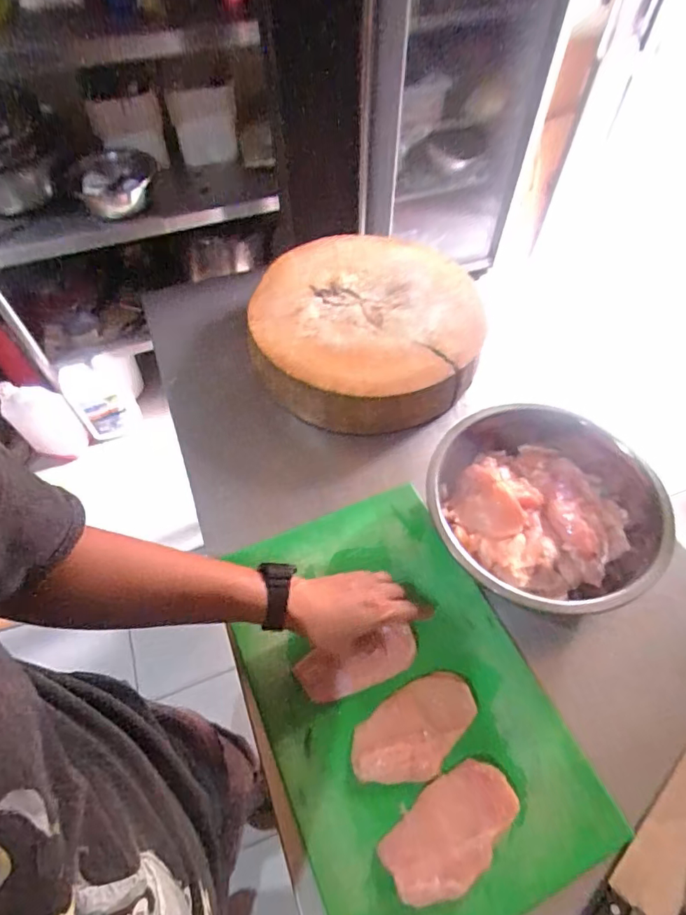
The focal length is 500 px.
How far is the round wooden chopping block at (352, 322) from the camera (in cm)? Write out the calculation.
Endpoints: (247, 325), (487, 325)
True span ≈ 41.5 cm
Apparent span = 487 - 247 = 240 px
Distance = focal length · true span / apparent span = 500 · 41.5 / 240 = 86.5 cm
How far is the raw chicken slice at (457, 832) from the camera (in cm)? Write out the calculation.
Endpoints: (503, 772), (398, 897)
True span ≈ 15.9 cm
Apparent span = √((503 - 398)² + (897 - 772)²) = 163 px
Distance = focal length · true span / apparent span = 500 · 15.9 / 163 = 48.8 cm
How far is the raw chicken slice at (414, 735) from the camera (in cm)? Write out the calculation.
Endpoints: (360, 781), (465, 681)
True span ≈ 15.7 cm
Apparent span = √((465 - 360)² + (781 - 681)²) = 145 px
Distance = focal length · true span / apparent span = 500 · 15.7 / 145 = 54.1 cm
